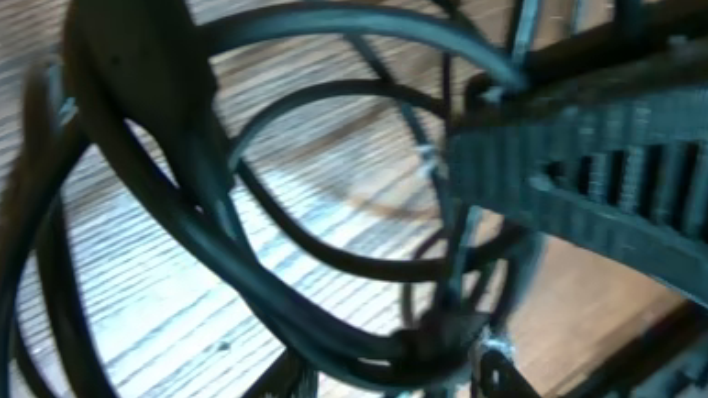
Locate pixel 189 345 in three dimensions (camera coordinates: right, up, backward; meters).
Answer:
(-0.061, -0.055, -0.234)

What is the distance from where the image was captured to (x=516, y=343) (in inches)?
12.63

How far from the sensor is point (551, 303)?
0.319 meters

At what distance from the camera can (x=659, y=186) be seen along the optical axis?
0.085 metres

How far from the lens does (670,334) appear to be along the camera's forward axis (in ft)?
1.196

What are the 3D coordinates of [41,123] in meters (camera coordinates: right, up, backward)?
(-0.089, 0.022, -0.177)

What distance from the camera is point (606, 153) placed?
8.5cm

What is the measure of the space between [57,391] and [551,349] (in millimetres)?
245

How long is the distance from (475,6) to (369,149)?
0.226ft

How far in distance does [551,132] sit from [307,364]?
0.049 m

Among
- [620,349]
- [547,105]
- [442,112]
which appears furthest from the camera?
[620,349]

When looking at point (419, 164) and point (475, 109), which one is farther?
point (419, 164)

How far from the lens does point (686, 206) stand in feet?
0.281

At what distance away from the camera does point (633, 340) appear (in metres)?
0.368

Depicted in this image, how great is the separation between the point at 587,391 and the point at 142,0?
0.347 m

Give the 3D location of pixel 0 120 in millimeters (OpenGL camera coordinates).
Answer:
(-99, 23, -175)

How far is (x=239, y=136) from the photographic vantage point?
20.3 cm

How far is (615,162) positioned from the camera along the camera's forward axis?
0.285ft

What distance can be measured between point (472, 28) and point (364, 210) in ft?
0.273

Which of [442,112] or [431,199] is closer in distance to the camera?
[442,112]

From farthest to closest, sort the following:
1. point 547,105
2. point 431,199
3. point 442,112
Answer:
point 431,199
point 442,112
point 547,105

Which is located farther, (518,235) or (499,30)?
(499,30)

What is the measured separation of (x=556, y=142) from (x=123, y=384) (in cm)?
19.7
